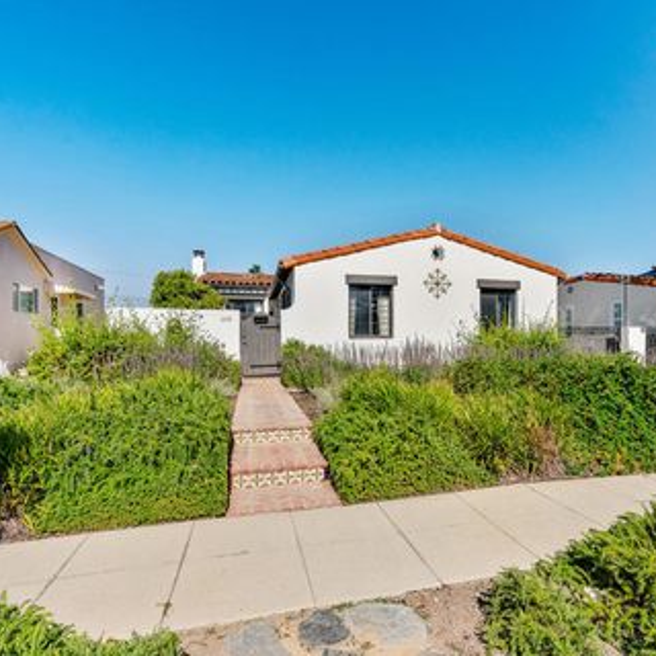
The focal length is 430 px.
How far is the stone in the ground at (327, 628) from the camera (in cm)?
243.4
